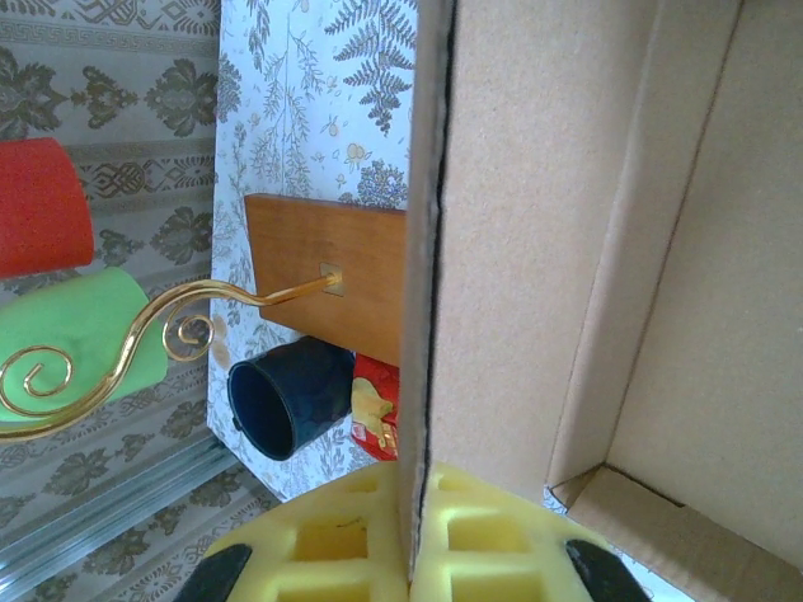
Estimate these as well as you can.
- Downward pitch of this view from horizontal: 47 degrees
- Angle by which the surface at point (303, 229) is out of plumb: 89 degrees
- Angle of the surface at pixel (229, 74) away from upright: 90 degrees
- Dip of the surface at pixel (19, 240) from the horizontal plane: 76 degrees
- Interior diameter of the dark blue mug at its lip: 83 mm
